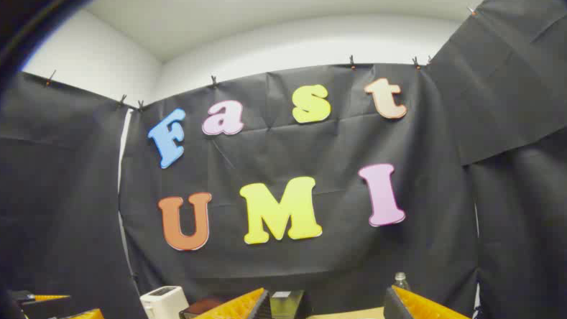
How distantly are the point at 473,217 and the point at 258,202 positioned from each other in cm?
101.5

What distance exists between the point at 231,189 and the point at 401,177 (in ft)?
2.585

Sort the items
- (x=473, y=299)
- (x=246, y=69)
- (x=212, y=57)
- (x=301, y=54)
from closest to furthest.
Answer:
(x=473, y=299)
(x=246, y=69)
(x=301, y=54)
(x=212, y=57)

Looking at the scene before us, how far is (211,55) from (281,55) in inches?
29.62

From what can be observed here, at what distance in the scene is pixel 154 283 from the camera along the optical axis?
3.164 feet

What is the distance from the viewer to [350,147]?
102.6cm

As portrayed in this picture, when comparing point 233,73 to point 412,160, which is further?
point 233,73

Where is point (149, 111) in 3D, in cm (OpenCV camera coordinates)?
(-90.4, -40.7, 132.3)

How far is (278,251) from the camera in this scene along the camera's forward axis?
3.049ft

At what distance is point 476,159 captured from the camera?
75.2 centimetres

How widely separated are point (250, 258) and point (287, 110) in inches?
32.71

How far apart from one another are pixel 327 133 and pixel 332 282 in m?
0.772

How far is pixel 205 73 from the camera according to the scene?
1802mm

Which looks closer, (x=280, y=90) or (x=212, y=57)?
(x=280, y=90)

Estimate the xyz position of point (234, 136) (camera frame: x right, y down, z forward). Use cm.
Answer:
(-25.1, -14.1, 116.3)

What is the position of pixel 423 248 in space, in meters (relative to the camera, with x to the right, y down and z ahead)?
(0.604, 0.419, 0.789)

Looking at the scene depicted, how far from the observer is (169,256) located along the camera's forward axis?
991mm

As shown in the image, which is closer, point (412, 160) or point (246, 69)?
point (412, 160)

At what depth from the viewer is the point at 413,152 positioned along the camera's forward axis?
37.05 inches

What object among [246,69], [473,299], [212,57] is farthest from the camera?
[212,57]

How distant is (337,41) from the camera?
1.644m

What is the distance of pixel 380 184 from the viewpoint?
0.926 meters

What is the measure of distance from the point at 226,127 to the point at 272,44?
1.125 metres
